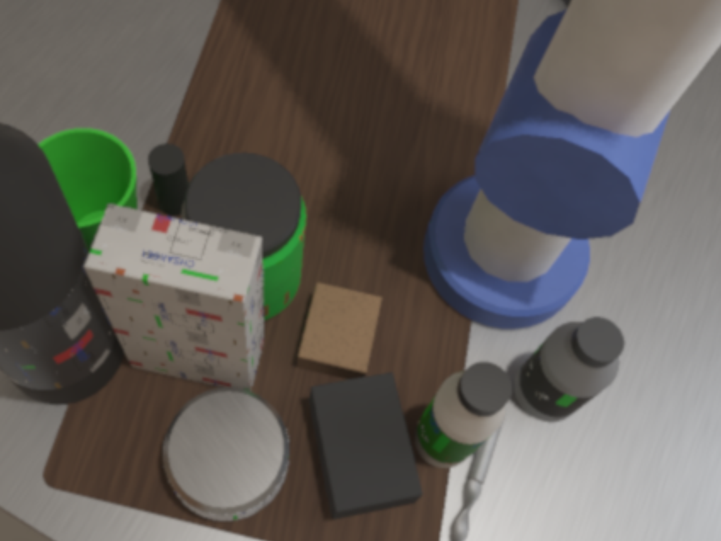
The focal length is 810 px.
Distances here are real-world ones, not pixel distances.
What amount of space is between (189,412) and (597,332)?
0.275 meters

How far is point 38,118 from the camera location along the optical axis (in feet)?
2.238

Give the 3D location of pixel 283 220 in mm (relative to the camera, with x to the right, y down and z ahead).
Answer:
(-51, -33, 529)

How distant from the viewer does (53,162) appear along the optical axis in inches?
22.71

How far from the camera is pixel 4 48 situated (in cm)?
70.9

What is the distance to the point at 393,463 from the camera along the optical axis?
556 millimetres

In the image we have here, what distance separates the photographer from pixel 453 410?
0.504 meters

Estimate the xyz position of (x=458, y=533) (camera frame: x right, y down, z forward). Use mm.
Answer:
(66, 179, 570)

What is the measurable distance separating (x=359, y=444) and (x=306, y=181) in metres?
0.233

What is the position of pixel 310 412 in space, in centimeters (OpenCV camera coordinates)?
(-3.7, 10.4, 60.2)

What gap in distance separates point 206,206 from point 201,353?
0.318 feet

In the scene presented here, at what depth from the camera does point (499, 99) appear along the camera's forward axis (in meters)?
0.738

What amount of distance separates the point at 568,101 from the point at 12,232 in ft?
0.957

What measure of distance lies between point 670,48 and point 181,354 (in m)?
0.353

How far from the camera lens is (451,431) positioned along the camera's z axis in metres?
0.515

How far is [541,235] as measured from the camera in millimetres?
554

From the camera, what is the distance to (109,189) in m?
0.623
